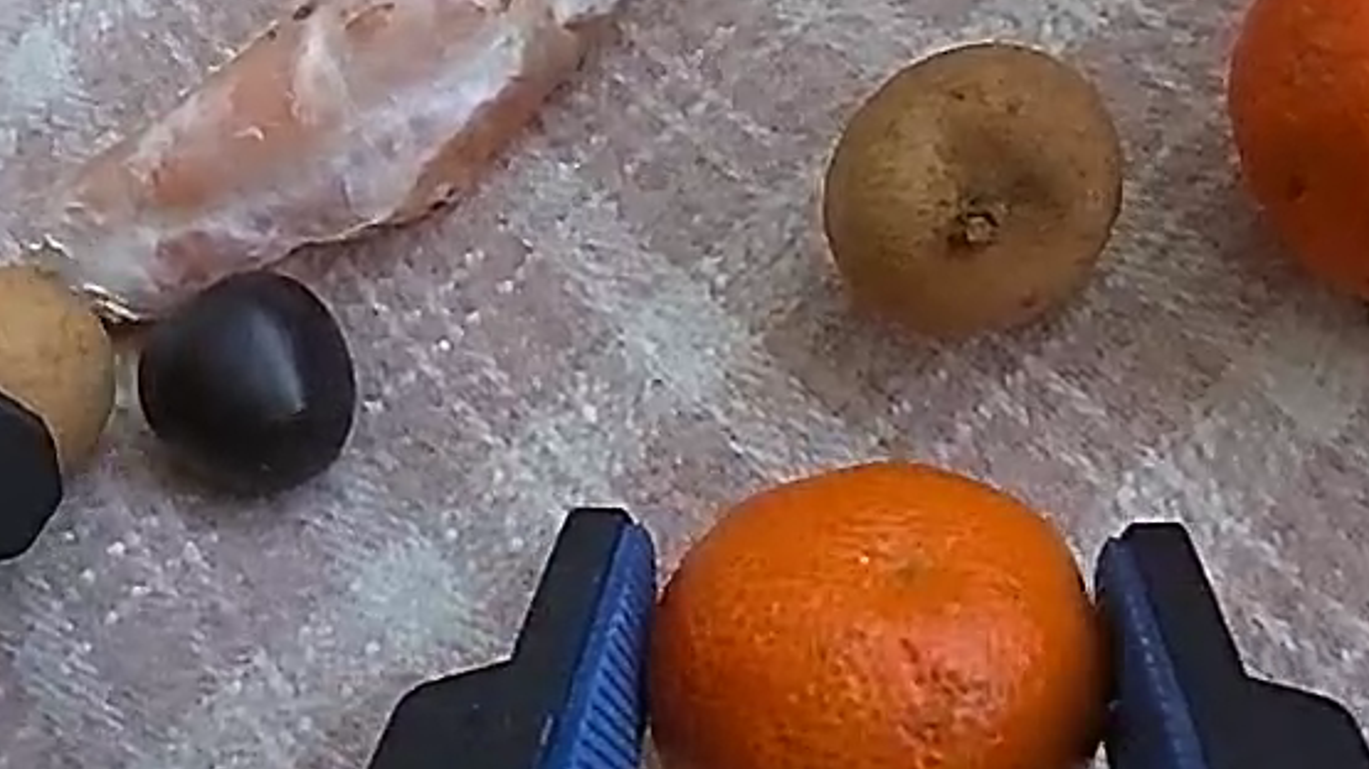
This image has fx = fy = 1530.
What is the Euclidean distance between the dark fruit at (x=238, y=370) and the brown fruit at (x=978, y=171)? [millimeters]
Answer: Roughly 79 millimeters in a straight line.
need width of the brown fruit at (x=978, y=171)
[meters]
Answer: roughly 0.028 meters
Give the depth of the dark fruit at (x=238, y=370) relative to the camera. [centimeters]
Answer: The camera is 14.9 centimeters from the dark fruit at (x=238, y=370).
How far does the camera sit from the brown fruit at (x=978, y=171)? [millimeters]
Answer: It's about 135 millimeters away.
